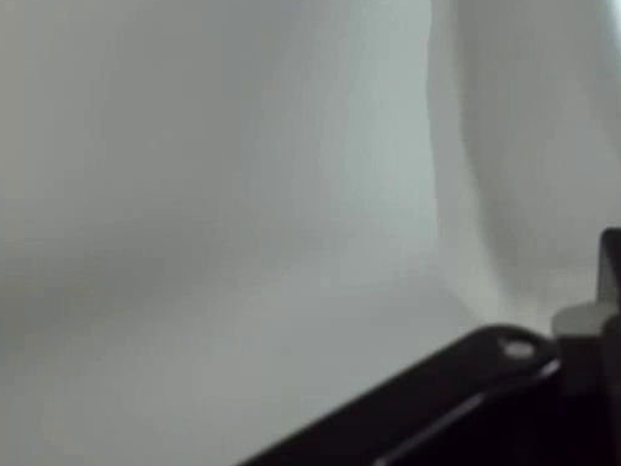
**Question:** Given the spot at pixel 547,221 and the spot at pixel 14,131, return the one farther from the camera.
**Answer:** spot at pixel 14,131

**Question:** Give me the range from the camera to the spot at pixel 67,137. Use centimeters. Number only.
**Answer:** 48.6

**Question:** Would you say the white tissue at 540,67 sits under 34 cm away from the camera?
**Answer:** yes

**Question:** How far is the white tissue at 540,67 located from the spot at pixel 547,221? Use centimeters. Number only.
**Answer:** 3.1

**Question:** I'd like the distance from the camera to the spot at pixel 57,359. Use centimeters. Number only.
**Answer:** 53.7

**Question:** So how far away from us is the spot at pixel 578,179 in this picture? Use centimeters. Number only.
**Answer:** 16.9

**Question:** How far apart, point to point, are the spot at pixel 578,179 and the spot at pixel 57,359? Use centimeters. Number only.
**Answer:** 42.1

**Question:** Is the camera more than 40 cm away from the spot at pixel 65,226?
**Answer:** yes

